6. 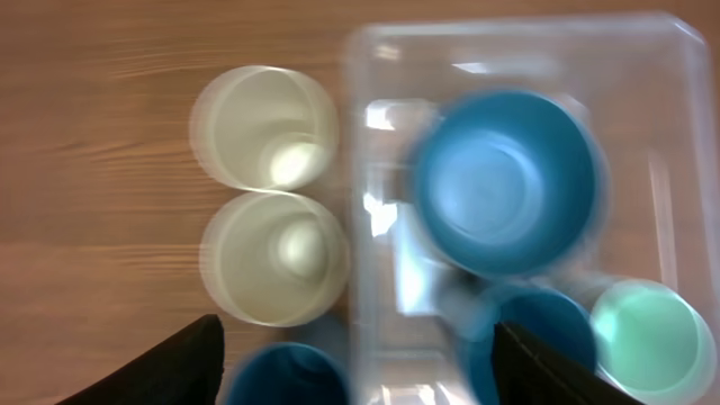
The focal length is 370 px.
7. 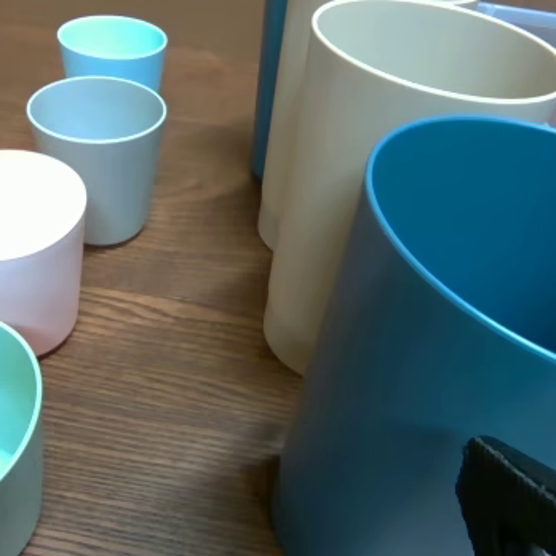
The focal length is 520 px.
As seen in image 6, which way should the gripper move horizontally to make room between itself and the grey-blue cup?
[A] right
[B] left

B

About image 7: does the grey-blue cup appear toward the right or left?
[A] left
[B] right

A

